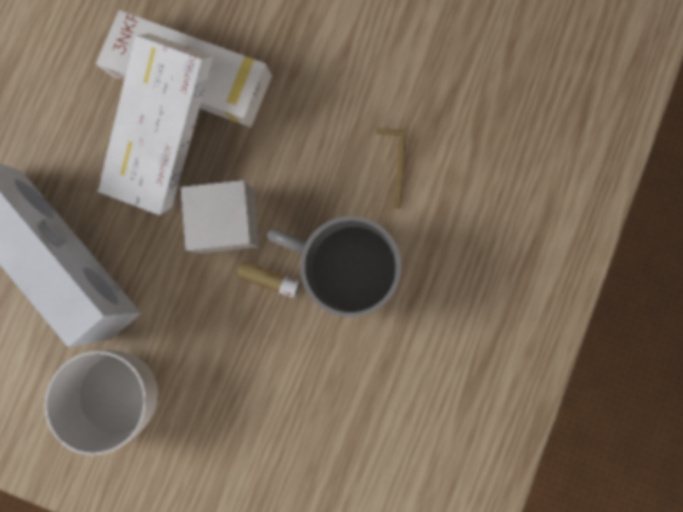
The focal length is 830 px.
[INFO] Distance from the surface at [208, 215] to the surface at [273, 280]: 8 centimetres
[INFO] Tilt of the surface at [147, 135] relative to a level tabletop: 24°
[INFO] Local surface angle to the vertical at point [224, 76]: 90°
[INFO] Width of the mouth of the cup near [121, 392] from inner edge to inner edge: 7 centimetres
